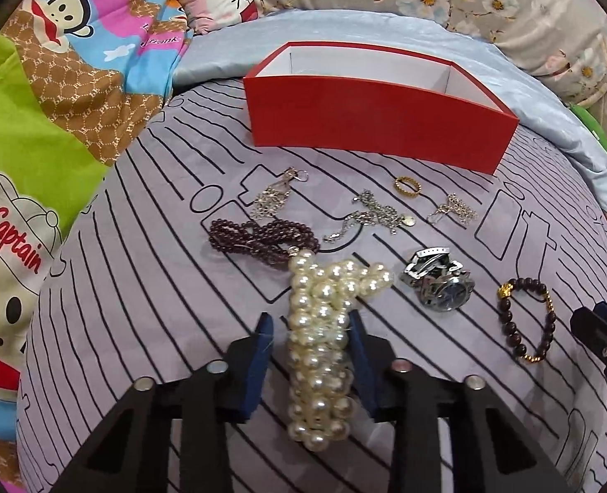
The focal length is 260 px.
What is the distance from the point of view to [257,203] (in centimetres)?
17.0

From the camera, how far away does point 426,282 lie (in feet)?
0.407

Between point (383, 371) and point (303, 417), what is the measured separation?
41mm

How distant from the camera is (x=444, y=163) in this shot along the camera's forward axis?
0.193 m

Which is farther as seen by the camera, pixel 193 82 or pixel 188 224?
pixel 193 82

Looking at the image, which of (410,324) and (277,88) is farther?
(277,88)

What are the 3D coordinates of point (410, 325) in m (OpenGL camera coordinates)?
(0.057, -0.042, -0.122)

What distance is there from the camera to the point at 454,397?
61 mm

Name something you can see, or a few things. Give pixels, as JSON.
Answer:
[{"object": "bunched white pearl necklace", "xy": [324, 339]}, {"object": "bright cartoon monkey blanket", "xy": [60, 79]}]

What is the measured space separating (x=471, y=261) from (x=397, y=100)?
125 millimetres

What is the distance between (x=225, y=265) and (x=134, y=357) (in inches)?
3.15

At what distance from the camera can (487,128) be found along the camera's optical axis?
0.151m

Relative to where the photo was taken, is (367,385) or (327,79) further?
(327,79)

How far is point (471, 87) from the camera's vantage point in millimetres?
203

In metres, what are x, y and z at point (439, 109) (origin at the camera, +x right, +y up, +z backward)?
(0.102, 0.104, -0.152)

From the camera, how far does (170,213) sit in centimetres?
16.7

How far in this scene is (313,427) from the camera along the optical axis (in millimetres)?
84

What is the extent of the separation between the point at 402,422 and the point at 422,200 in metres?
0.153
